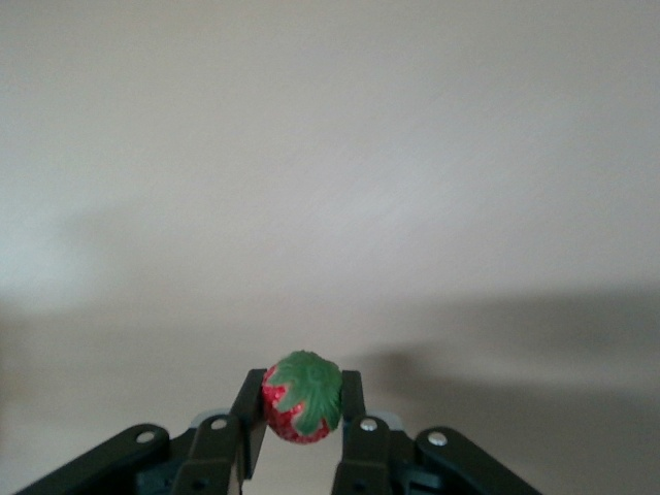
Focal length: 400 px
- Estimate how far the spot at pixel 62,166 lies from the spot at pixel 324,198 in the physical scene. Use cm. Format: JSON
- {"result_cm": 21.9}
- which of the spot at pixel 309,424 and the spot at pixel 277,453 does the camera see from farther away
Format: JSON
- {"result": "spot at pixel 277,453"}
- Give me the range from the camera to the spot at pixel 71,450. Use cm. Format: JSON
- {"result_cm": 30.7}
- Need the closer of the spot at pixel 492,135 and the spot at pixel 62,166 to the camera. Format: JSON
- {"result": "spot at pixel 492,135"}
